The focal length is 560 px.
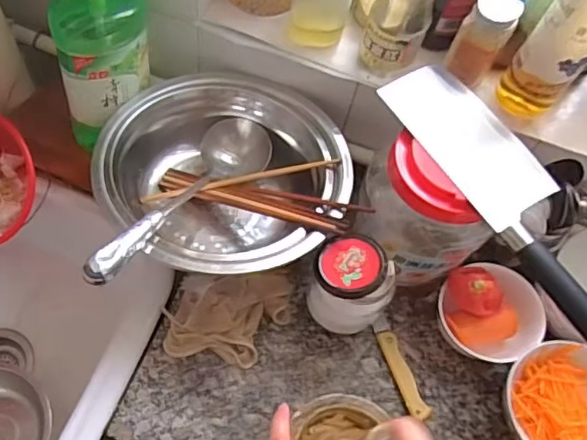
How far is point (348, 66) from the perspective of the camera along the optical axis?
0.667 m

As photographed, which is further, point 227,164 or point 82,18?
point 227,164

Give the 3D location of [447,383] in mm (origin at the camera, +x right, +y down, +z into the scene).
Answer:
(168, 186, 655)

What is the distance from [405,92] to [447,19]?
10.3cm

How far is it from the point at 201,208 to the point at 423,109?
0.882 ft

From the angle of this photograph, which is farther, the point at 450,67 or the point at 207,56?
the point at 207,56

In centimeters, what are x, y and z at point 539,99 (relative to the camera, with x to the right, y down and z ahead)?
(24.1, -11.9, 63.0)

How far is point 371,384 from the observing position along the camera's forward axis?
2.112ft

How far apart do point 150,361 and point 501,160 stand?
41.6 cm

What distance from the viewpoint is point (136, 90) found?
2.157ft

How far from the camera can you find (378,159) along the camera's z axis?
2.077 feet

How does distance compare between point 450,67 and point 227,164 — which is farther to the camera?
point 227,164

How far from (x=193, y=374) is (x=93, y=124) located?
0.318m

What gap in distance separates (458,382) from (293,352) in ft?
0.610

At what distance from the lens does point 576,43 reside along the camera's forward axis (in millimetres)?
555

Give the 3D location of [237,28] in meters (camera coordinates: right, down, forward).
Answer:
(-0.069, -0.219, 0.660)

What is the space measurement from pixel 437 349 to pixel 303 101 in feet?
1.075

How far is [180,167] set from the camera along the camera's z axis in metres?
0.692

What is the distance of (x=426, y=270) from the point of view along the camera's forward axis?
2.081ft

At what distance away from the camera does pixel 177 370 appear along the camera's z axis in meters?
0.615

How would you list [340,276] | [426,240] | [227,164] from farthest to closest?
[227,164] > [426,240] > [340,276]

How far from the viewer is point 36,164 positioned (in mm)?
674

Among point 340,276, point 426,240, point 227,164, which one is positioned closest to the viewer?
point 340,276
